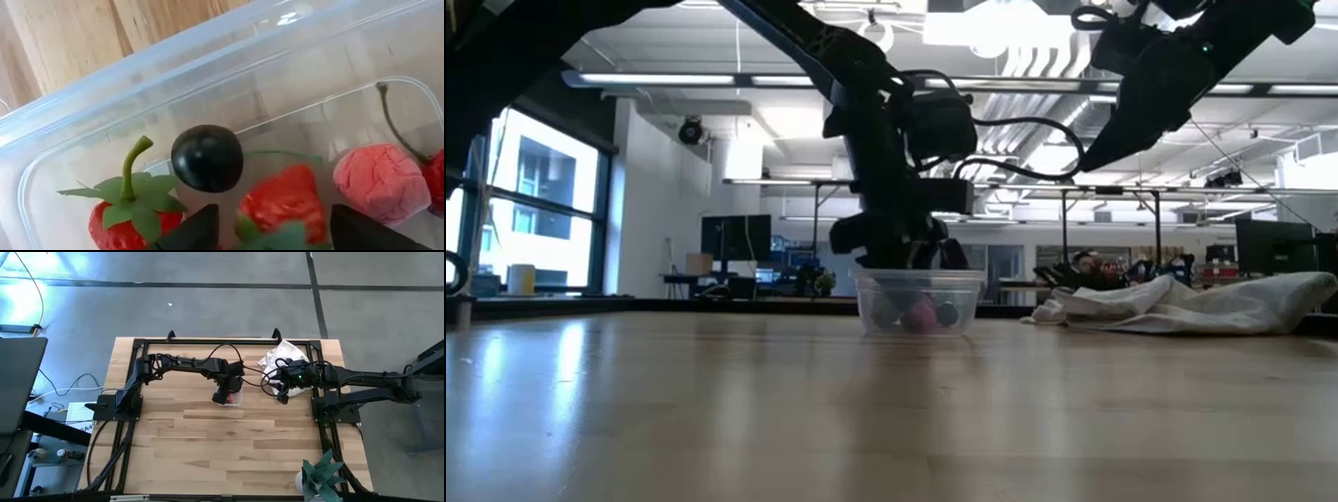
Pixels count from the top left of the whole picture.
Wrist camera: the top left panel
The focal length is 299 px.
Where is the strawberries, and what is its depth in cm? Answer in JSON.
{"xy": [281, 204], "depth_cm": 9.9}
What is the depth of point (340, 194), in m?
0.116
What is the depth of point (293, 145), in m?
0.120
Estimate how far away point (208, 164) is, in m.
0.098
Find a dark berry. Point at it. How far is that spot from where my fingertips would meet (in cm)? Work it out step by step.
Where the fingertips would meet: pixel (281, 220), depth ≈ 11.0 cm
Dark berry: pixel (207, 158), depth ≈ 9.8 cm
Forward = object depth − fingertip depth = 9.8 − 11.0 = -1.2 cm
Right of the fingertips ≈ -2.5 cm
Down from the fingertips ≈ -2.2 cm
Straight-line distance = √(forward² + right² + down²) = √((-1.2)² + (-2.5)² + (-2.2)²) = 3.5 cm
